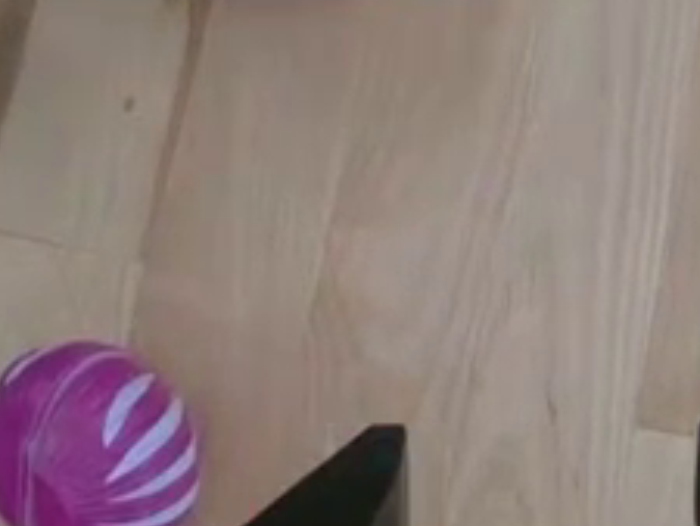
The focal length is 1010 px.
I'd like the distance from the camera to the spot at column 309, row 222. 282 mm.
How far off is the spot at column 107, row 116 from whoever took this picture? 289 mm.
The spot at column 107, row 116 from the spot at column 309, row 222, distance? 63 mm.
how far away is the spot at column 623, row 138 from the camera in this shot 284 mm.
